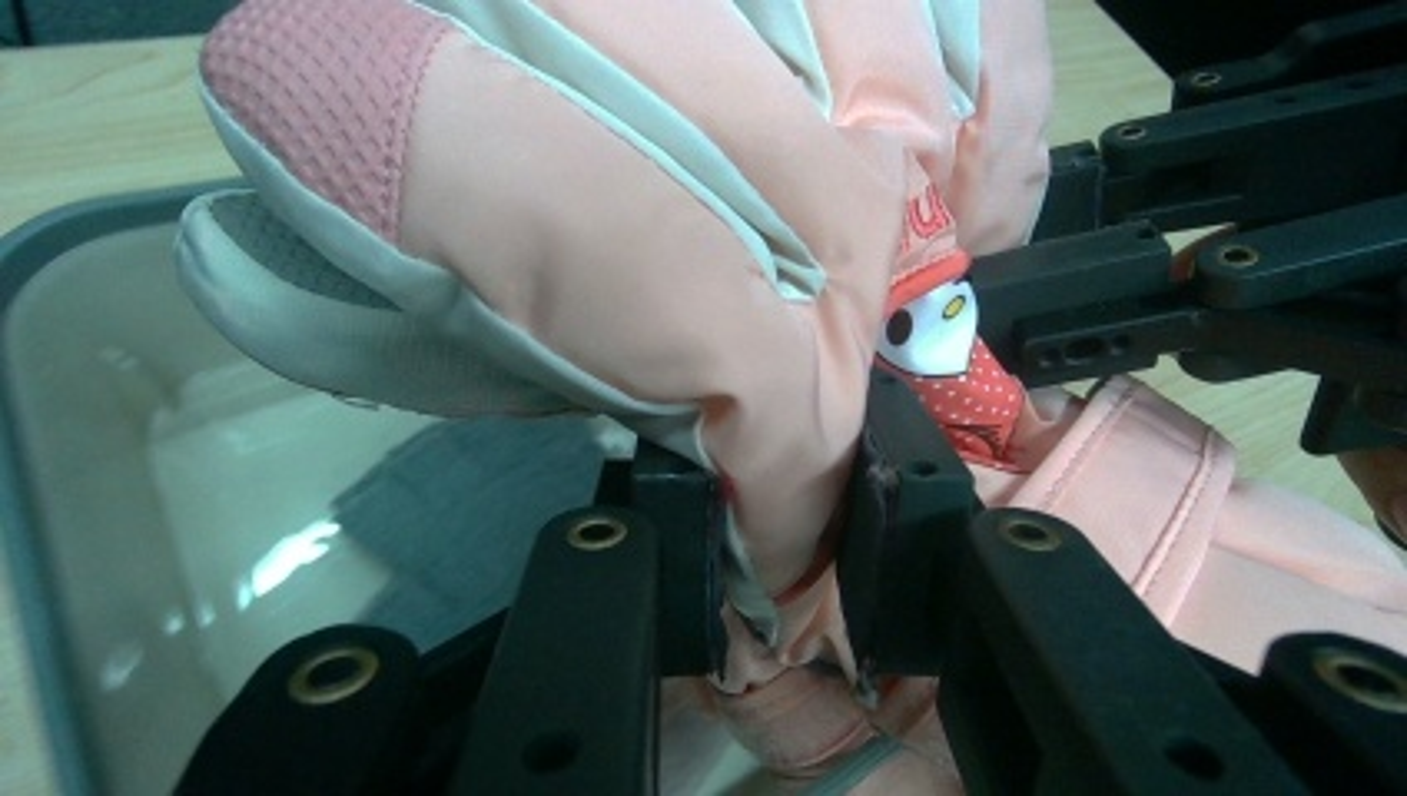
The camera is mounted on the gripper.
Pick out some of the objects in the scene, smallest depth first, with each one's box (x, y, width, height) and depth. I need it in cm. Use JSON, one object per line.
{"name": "clear plastic container", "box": [0, 186, 438, 610], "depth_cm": 24.6}
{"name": "dark gray cloth", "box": [335, 418, 269, 232], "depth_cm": 27.2}

